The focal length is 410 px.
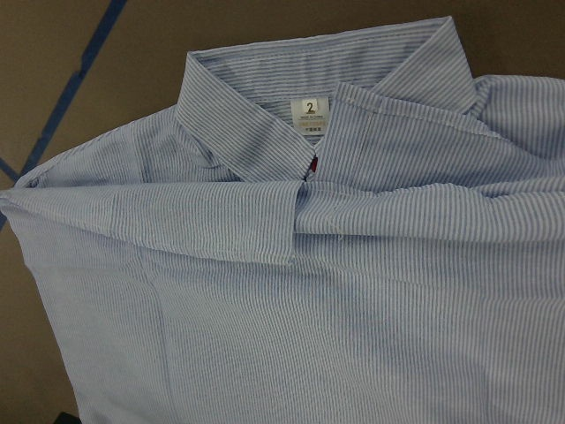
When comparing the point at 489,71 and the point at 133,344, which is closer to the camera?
the point at 489,71

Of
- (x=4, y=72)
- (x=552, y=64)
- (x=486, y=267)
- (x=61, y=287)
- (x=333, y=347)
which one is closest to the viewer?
(x=552, y=64)

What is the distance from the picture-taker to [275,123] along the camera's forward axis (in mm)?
262

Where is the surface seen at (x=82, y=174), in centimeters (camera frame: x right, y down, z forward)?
(-16.2, -2.9, 32.8)

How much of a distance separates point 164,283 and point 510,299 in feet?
0.804

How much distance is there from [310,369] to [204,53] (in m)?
0.236

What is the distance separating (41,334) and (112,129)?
0.253 meters

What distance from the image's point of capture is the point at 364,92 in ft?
0.781

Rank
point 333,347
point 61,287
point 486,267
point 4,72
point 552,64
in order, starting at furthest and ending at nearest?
point 61,287, point 4,72, point 333,347, point 486,267, point 552,64

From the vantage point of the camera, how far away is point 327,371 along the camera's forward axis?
299 millimetres

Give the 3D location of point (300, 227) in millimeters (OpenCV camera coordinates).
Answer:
(11, 10, 255)

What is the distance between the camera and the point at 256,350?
31.5cm

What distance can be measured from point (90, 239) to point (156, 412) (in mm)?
175

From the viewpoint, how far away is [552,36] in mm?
212

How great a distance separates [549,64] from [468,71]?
0.040 meters

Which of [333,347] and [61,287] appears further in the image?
[61,287]

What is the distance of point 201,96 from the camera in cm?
27.4

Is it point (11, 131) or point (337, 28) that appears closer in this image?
point (337, 28)

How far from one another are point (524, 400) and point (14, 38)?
44.7 centimetres

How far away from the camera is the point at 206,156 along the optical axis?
0.285 metres

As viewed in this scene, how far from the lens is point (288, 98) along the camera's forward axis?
0.258 meters

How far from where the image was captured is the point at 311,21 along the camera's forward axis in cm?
24.3

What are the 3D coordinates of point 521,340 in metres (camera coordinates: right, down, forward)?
(0.146, 0.080, 0.250)
